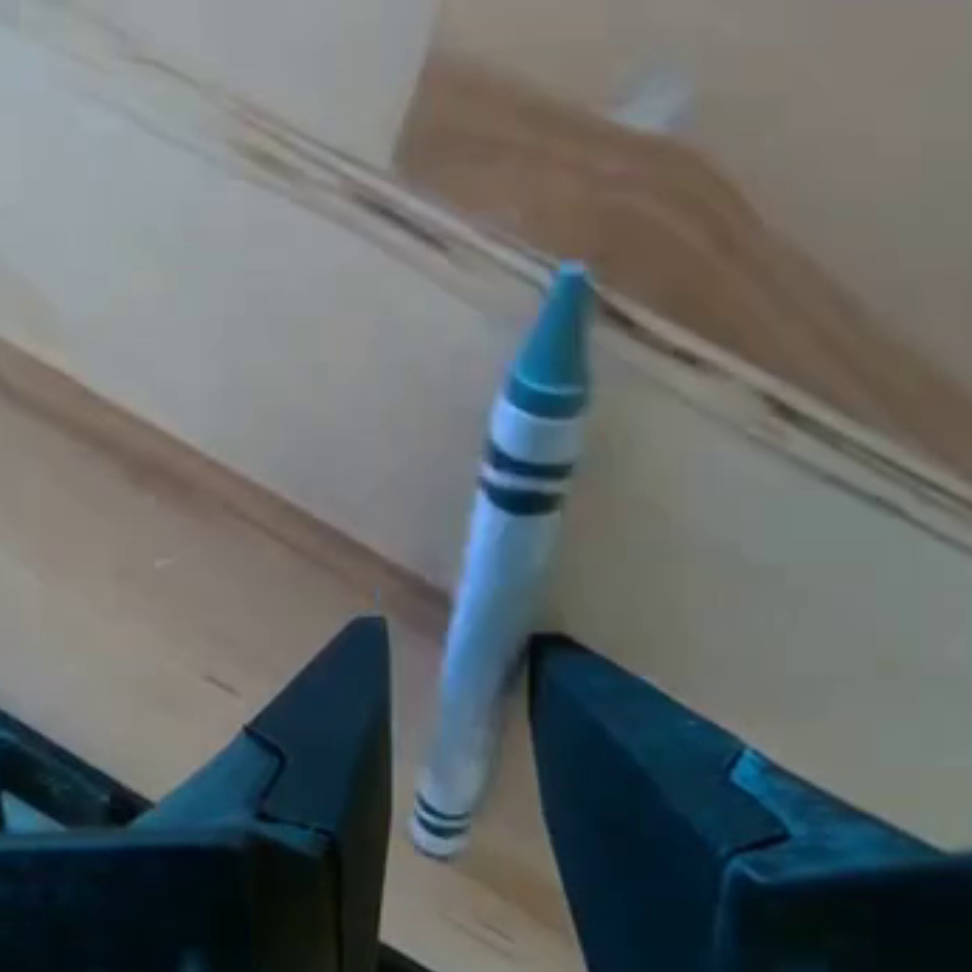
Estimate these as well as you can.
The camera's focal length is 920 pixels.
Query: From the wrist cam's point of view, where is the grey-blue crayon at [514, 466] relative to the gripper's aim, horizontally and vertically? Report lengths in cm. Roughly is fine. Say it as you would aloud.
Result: right by zero centimetres, up by three centimetres
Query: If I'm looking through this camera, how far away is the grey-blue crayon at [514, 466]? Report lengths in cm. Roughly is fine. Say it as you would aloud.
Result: nine centimetres
